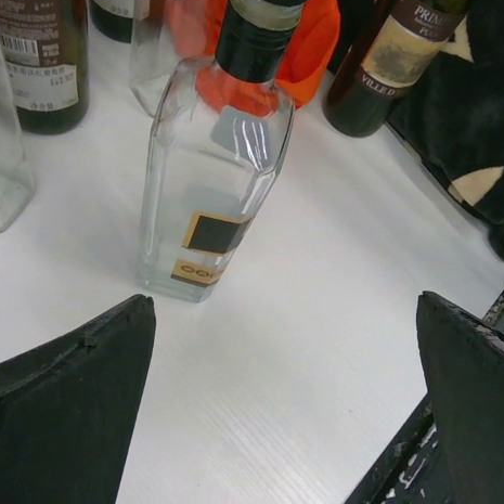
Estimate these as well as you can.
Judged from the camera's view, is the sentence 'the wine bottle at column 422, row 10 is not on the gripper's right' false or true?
False.
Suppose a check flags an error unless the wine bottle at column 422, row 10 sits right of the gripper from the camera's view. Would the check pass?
Yes.
